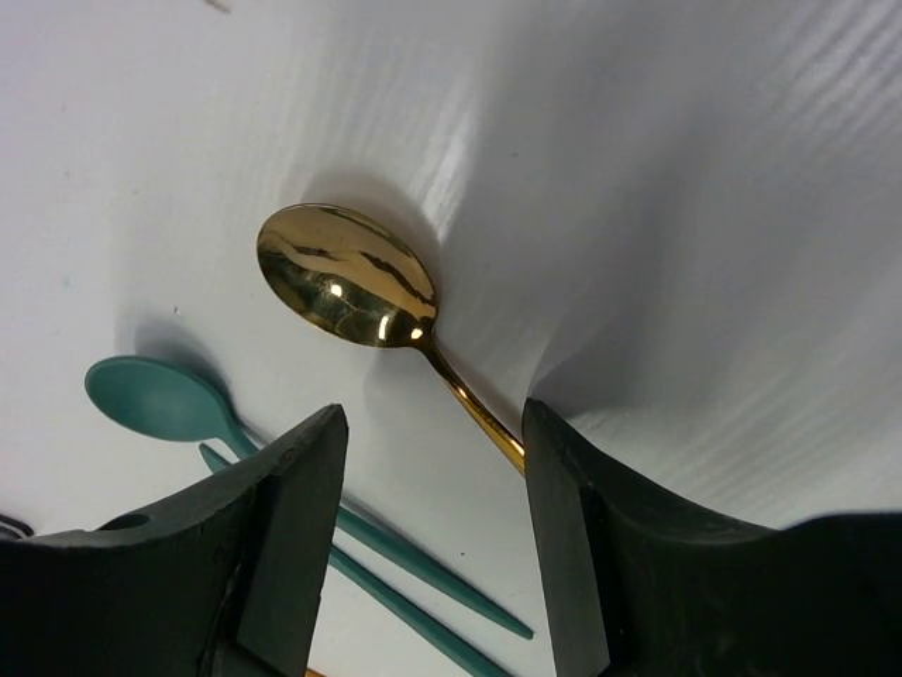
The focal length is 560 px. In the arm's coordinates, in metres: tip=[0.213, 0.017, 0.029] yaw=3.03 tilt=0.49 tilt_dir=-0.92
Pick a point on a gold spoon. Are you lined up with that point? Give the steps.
Gold spoon: pixel (346, 289)
Where the gripper would land: (445, 397)
Gap right in the image ≈ -0.017 m
Gap up in the image ≈ 0.037 m
Image right, in the arm's axes = (cos(yaw), sin(yaw)) = (cos(3.03), sin(3.03)) = (-0.994, 0.111)
Image up, in the arm's axes = (-sin(yaw), cos(yaw)) = (-0.111, -0.994)
Move = gap right · image right + gap up · image up = -0.017 · (-0.994, 0.111) + 0.037 · (-0.111, -0.994) = (0.013, -0.039) m
Target = tip + move = (0.213, 0.017) + (0.013, -0.039) = (0.226, -0.022) m
Distance to move = √(0.013² + (-0.039)²) = 0.041 m
Lined up (within 0.02 m)? 0.041 ≥ 0.02, so no
